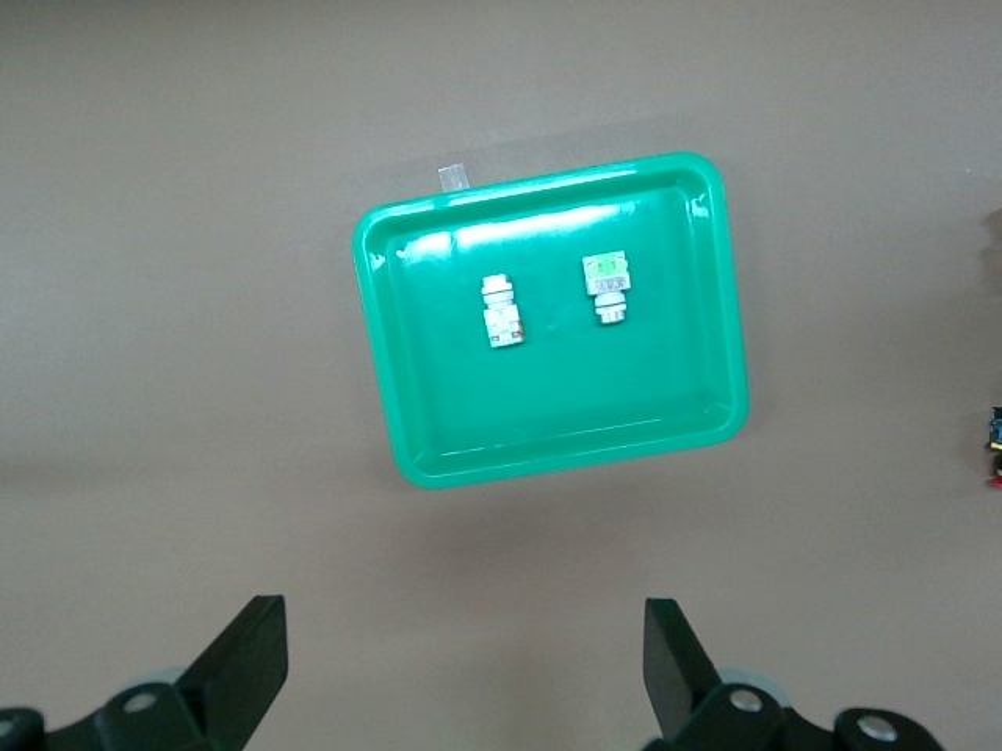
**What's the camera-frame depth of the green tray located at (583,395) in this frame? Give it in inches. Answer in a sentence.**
The green tray located at (583,395) lies at roughly 23.0 in from the camera.

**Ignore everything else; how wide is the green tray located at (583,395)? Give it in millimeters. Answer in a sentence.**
For the green tray located at (583,395), the width is 329 mm.

